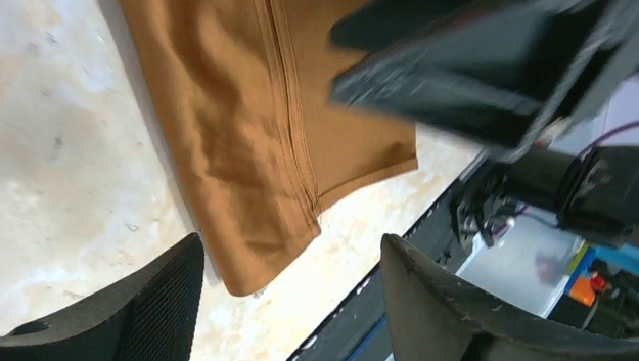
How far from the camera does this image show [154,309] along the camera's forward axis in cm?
9.4

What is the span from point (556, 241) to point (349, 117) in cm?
61.7

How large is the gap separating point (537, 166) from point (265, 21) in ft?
1.113

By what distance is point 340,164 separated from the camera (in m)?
0.288

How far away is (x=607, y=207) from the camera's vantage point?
38.2 centimetres

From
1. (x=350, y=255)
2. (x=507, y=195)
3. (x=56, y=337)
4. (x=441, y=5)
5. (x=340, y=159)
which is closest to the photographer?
(x=56, y=337)

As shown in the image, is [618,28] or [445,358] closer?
[445,358]

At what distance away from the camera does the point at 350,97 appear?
179 millimetres

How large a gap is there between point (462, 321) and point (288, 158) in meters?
0.181

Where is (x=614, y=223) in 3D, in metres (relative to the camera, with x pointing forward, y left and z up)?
(0.382, -0.247, -0.036)

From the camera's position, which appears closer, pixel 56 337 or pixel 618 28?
pixel 56 337

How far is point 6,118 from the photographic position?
152 mm

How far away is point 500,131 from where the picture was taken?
0.592ft

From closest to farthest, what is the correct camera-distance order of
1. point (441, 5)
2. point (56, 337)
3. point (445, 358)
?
point (56, 337) → point (445, 358) → point (441, 5)

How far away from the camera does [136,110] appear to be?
185 mm

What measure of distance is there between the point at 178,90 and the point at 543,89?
0.465ft

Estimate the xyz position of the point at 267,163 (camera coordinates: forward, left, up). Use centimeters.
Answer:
(24.0, 2.9, 0.9)

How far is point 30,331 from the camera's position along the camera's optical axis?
0.218ft

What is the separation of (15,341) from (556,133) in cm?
18.9

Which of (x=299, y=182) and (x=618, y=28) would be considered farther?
(x=299, y=182)

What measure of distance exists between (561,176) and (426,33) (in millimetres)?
330

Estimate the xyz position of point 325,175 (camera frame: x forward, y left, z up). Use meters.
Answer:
(0.283, -0.003, 0.003)

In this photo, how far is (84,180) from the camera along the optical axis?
0.179 meters
